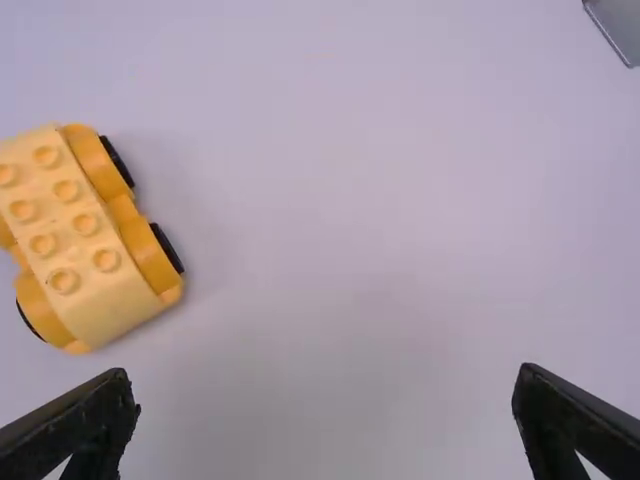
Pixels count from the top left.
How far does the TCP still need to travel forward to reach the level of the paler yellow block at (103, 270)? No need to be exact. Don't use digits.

Six centimetres.

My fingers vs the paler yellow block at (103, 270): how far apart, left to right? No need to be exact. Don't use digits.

Left: eight centimetres.

